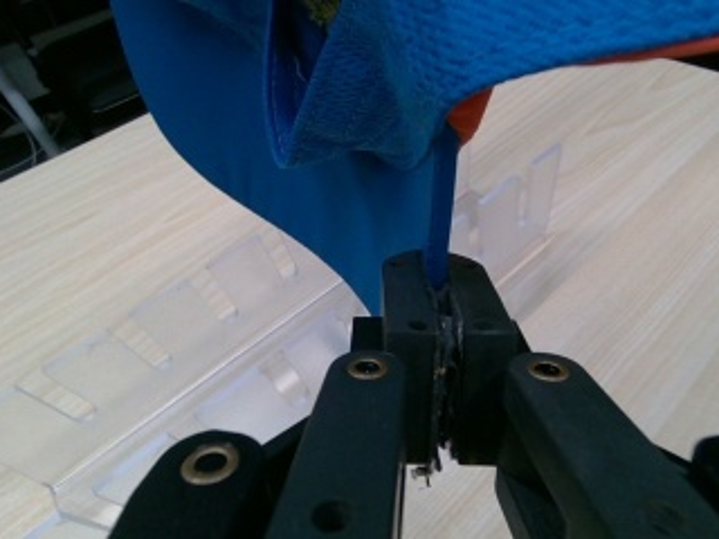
spatial distance the spot at pixel (x=434, y=174) to the spot at pixel (x=23, y=227) (cm) = 39.8
the rack seen at (x=138, y=371) distance to camera (cm) = 23.5
the spot at pixel (x=681, y=266) range from camera (cm) = 26.8
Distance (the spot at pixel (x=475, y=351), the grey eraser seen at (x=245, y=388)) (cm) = not in view
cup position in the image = cup not found
